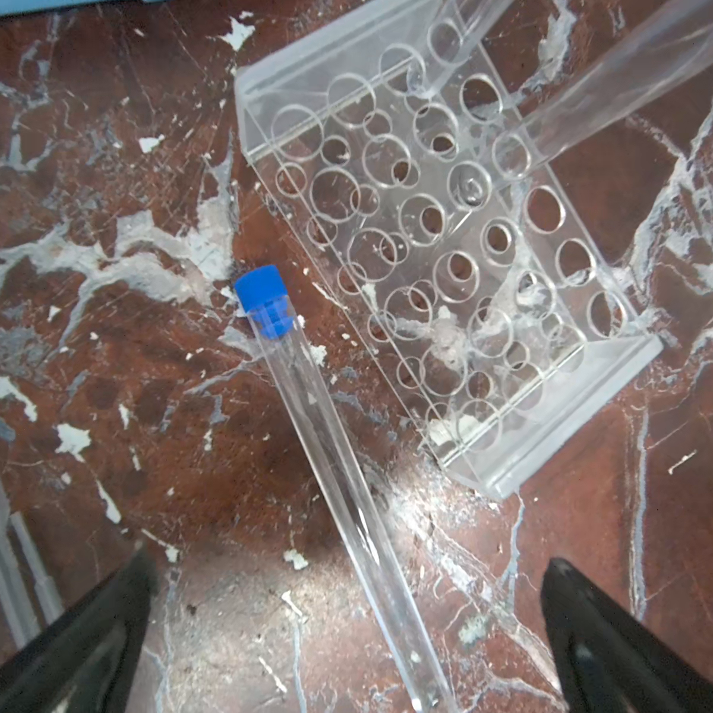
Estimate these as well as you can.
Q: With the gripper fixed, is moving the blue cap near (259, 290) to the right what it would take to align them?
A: yes
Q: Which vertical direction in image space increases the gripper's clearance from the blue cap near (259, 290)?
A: down
